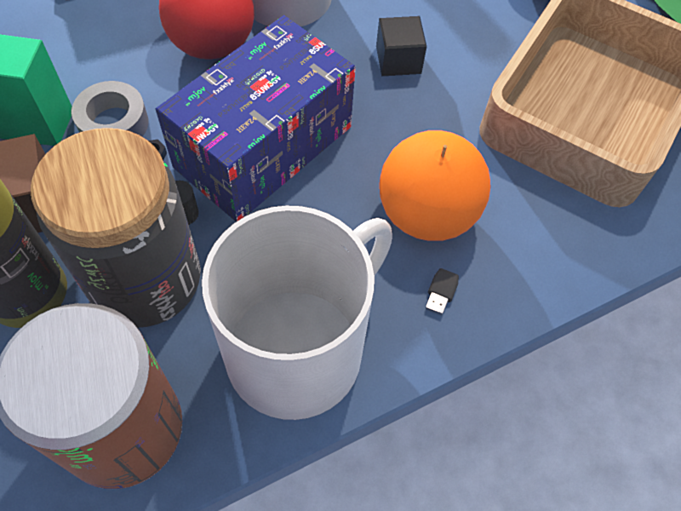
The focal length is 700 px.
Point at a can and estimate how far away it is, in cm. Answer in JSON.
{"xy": [89, 396], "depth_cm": 33.3}
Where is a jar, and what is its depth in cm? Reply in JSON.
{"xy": [117, 224], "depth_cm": 36.5}
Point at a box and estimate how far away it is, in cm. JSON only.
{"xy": [258, 116], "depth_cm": 46.8}
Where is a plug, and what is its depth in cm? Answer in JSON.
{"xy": [442, 290], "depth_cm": 48.0}
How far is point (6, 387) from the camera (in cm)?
33.4
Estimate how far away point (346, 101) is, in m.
0.517
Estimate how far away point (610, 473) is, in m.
1.050
